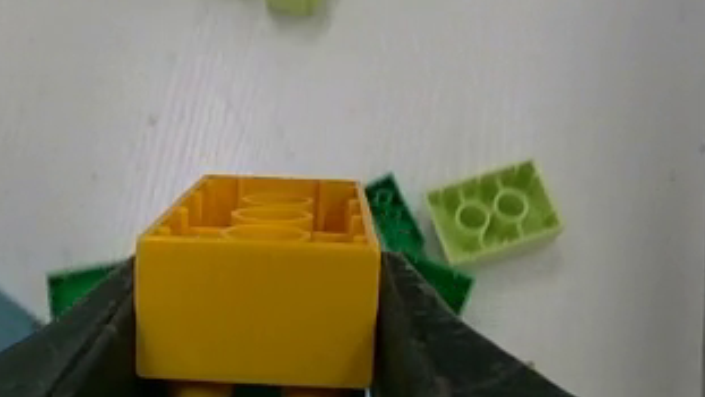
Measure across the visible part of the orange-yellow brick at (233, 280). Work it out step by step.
Real size ≈ 3.1 cm
Opposite edges: (137, 276), (377, 286)
Apparent size = √((377 − 137)² + (286 − 276)²) = 240 px
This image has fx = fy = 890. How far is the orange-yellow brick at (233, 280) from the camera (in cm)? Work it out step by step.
Distance from the camera = focal length × real size ÷ apparent size = 890 × 3.1 ÷ 240 = 11.5 cm
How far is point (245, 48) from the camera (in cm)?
40.4
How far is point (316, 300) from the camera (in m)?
0.11
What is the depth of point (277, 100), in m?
0.39
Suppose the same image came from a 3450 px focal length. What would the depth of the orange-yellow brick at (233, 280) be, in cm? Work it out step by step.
Distance from the camera = focal length × real size ÷ apparent size = 3450 × 3.1 ÷ 240 = 44.6 cm
